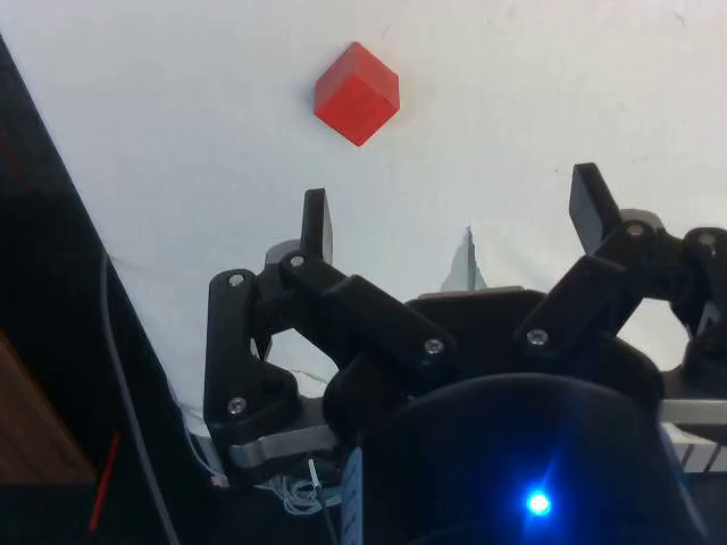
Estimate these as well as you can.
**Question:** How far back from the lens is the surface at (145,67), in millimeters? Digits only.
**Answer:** 574

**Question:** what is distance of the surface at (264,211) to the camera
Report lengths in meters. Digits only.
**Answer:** 0.684

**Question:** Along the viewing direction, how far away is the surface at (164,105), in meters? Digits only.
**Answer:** 0.599

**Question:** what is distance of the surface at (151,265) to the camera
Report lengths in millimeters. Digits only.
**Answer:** 740

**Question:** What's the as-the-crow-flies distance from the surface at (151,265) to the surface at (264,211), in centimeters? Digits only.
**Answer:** 14.8

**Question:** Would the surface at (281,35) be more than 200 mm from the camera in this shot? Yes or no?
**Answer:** Yes

